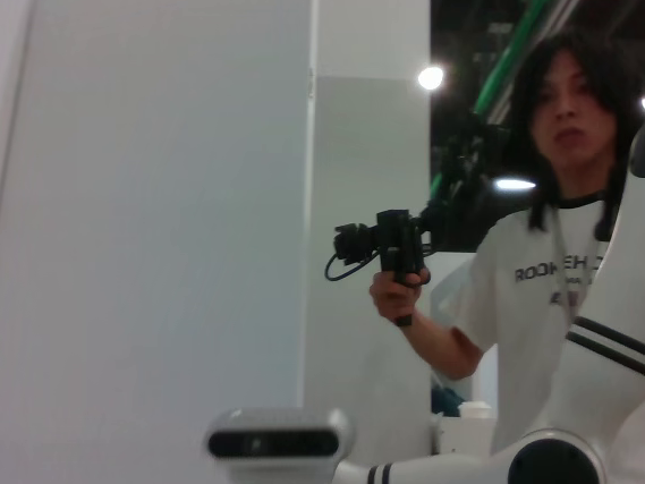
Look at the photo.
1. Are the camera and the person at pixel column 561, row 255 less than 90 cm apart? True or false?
false
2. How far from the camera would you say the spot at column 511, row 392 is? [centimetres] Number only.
116.2
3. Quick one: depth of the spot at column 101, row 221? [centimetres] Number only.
87.2
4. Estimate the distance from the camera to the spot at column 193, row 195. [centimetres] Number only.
88.6
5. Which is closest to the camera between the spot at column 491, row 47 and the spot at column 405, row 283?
spot at column 405, row 283
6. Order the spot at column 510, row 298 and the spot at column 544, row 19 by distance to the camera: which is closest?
spot at column 510, row 298
